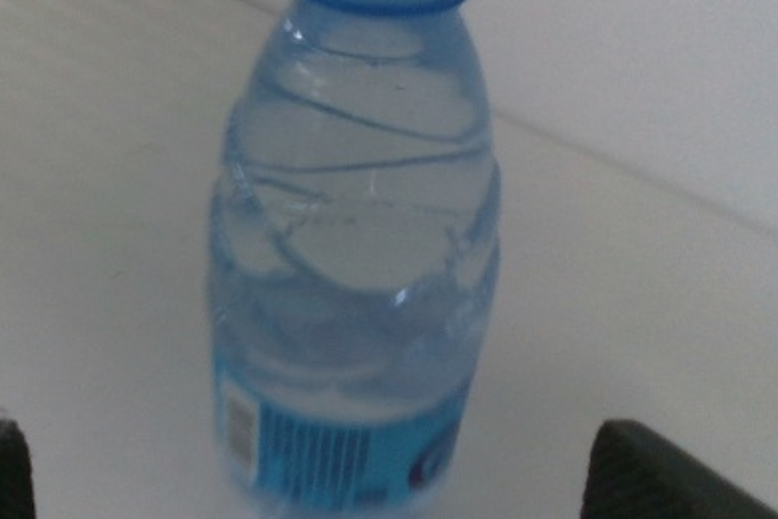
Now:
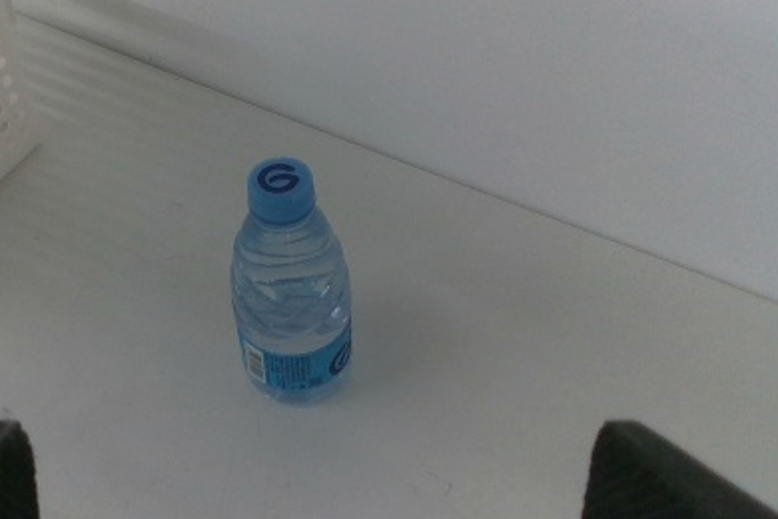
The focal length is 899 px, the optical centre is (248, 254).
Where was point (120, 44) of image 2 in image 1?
out of view
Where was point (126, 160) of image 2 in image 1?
[85, 72]
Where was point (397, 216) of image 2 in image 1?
[544, 215]
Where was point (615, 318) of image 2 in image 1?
out of view
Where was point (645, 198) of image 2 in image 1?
out of view
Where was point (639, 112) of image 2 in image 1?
out of view
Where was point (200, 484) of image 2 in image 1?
out of view
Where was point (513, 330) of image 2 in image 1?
out of view
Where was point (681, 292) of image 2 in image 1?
out of view
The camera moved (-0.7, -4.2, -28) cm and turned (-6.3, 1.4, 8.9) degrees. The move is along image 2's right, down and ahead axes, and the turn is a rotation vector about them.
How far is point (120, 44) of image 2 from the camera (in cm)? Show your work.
Match in image 1: out of view, so can't triangulate
Estimated depth ≈ 74.6 cm
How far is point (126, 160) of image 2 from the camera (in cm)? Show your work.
Match in image 1: (85, 72)
Lens distortion: small
Without the rotation = (85, 72) rotated by (6.3, -1.4, -8.9) degrees = (23, -4)
Shift in y = -4 - 160 = -164 px
Pixels from centre = -4 - 254 = -258 px
Depth = (focal length * move down - pixels from centre * move ahead) / shift = (899 * (-4.2) - (-258) * (-28)) / (-164) = (-3775.8 - 7224) / (-164) = -10999.8 / (-164) = 67.1 cm
